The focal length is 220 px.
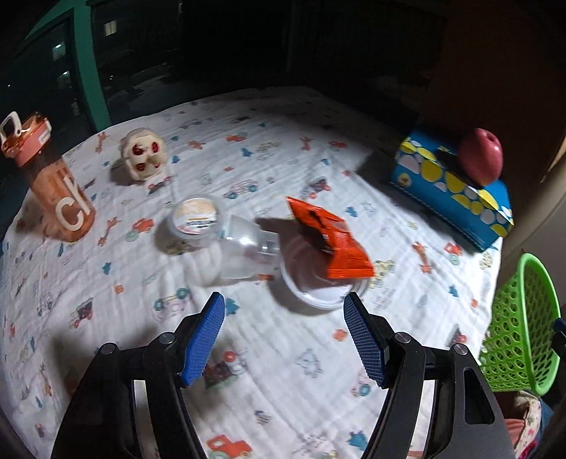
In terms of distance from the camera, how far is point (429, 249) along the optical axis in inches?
10.02

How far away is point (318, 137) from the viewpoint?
0.399 m

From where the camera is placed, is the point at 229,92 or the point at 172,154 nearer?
the point at 172,154

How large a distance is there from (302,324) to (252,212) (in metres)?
0.151

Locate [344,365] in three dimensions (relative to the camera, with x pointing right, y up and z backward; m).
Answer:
(0.058, -0.118, -0.176)

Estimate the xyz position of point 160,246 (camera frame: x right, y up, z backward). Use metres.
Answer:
(-0.150, -0.007, -0.238)

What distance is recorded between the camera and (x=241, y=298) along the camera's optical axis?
0.692 feet

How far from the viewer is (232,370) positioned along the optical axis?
0.169 metres

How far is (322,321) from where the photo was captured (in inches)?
7.93

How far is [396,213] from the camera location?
29.0 centimetres

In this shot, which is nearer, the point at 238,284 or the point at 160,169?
the point at 238,284

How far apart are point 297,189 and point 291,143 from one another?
5.23 inches

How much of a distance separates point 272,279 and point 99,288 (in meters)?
0.220

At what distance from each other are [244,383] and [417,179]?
1.140 feet

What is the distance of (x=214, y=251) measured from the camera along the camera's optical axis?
0.240 m

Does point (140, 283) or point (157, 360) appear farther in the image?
point (140, 283)

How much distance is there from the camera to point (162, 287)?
0.208 m

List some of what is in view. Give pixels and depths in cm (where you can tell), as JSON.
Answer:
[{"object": "clear plastic bottle", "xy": [226, 240]}, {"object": "green bin", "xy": [520, 328]}, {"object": "red apple", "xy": [481, 157]}, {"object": "blue dotted box", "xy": [449, 191], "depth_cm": 24.3}, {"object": "small skull-faced toy", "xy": [143, 155], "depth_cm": 26.2}, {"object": "orange snack wrapper", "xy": [329, 244], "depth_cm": 18.3}]
